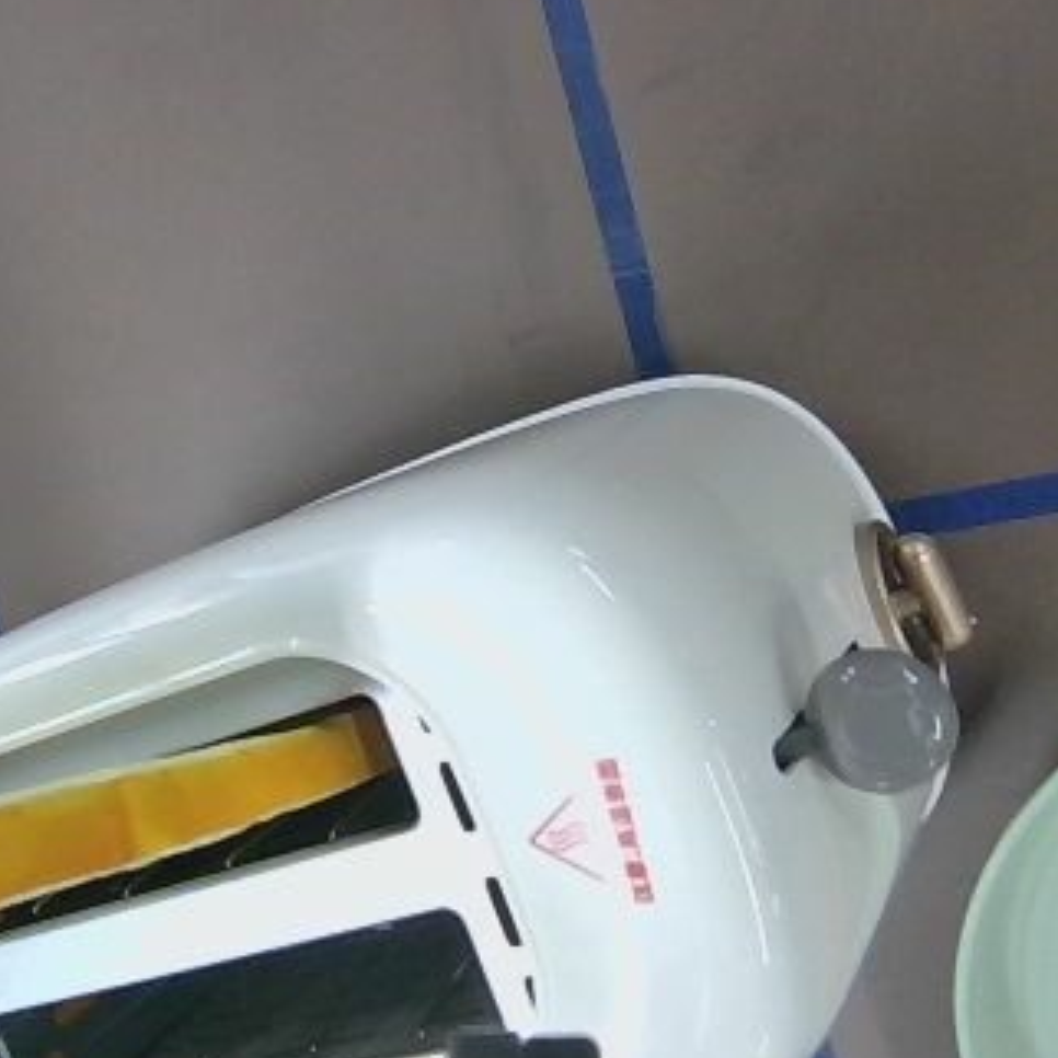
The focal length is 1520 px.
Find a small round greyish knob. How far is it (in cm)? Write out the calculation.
Pixel: (875, 724)
Edges: (808, 701), (954, 740)
Apparent size = √((954 − 808)² + (740 − 701)²) = 151 px
True size ≈ 2.4 cm
Depth = focal length × true size ÷ apparent size = 1520 × 2.4 ÷ 151 = 24.2 cm
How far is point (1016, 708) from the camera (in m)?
0.384
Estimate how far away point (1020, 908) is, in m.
0.387
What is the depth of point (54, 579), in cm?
49.3
